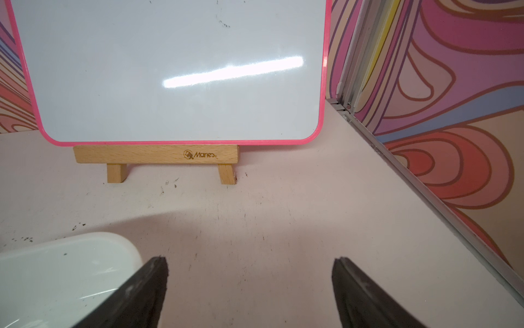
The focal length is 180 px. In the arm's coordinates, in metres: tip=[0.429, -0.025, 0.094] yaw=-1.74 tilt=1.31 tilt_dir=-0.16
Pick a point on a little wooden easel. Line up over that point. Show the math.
Little wooden easel: at (115, 155)
Where the gripper would land: (256, 313)
Offset right in the image: about -0.162 m
Offset up in the image: about 0.123 m
Image right, in the arm's axes = (cos(yaw), sin(yaw)) = (cos(-1.74), sin(-1.74)) = (-0.168, -0.986)
Image up, in the arm's axes = (-sin(yaw), cos(yaw)) = (0.986, -0.168)
Move = offset right * image right + offset up * image up = -0.162 * (-0.168, -0.986) + 0.123 * (0.986, -0.168) = (0.148, 0.139) m
Target = tip + move = (0.429, -0.025) + (0.148, 0.139) = (0.577, 0.114) m
Distance to move = sqrt(0.148^2 + 0.139^2) = 0.203 m
Lined up before the move (within 0.02 m)? 0.203 >= 0.02, so no
